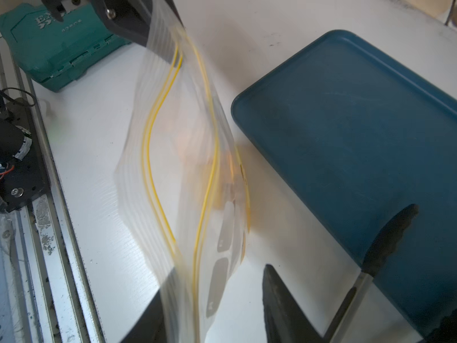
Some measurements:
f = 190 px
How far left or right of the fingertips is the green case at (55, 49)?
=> 28.7 cm left
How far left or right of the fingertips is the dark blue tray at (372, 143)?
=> 21.7 cm right
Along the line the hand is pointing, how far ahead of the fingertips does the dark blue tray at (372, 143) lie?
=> 20.0 cm
